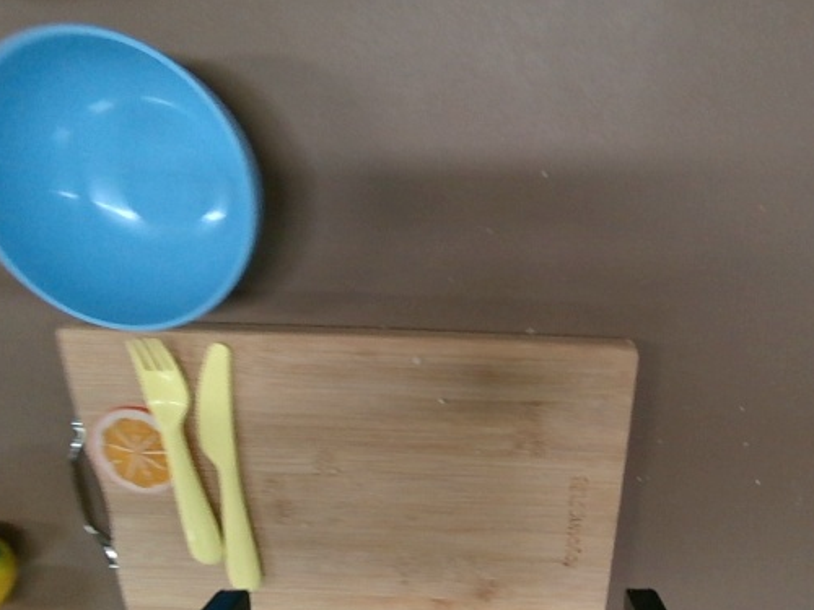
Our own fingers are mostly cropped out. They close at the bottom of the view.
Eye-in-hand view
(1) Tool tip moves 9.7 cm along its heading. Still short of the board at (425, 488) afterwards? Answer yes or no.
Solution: Yes
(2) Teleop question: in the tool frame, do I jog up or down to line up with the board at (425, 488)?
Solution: Down
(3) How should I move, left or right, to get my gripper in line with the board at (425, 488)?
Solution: Left
